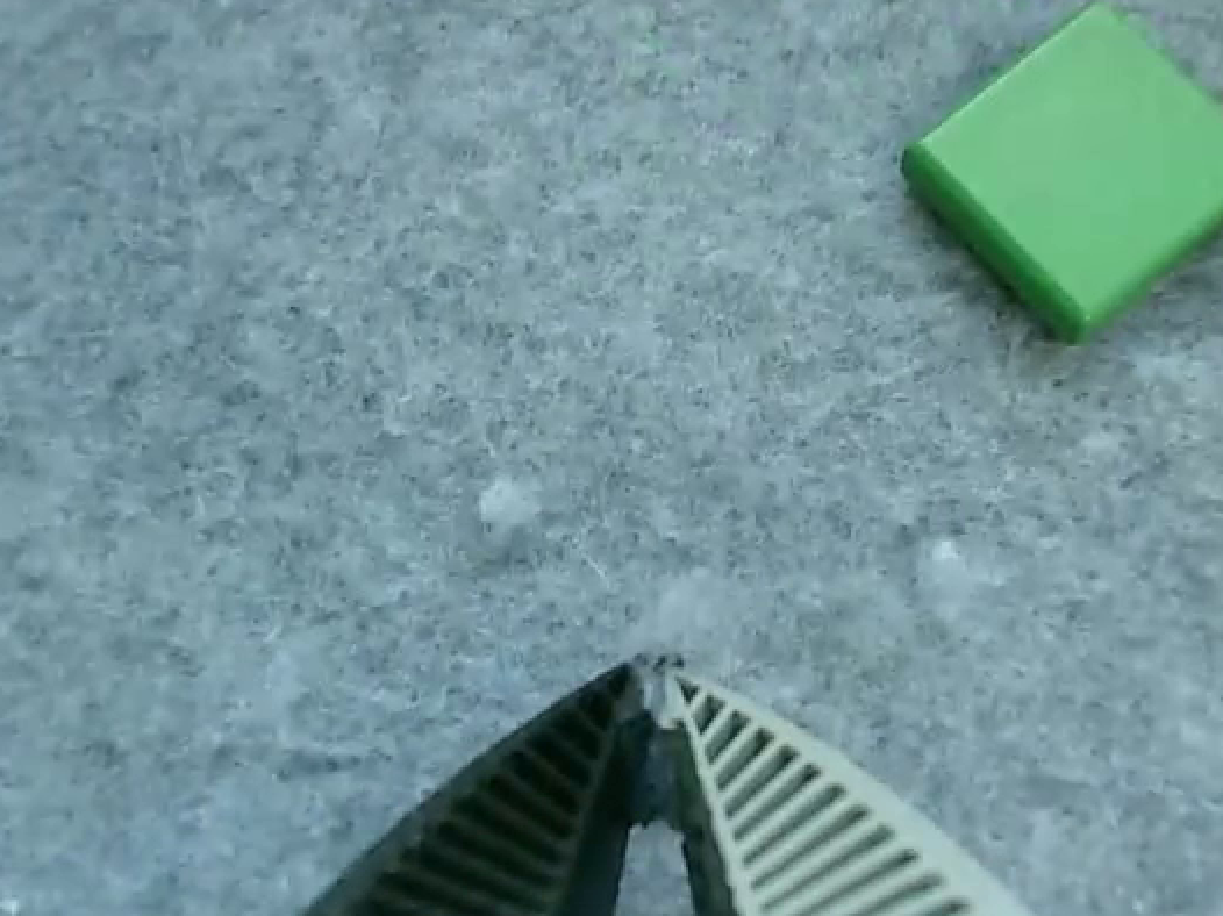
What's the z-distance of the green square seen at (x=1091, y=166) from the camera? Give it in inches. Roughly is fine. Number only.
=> 5
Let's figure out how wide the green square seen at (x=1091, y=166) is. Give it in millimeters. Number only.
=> 36
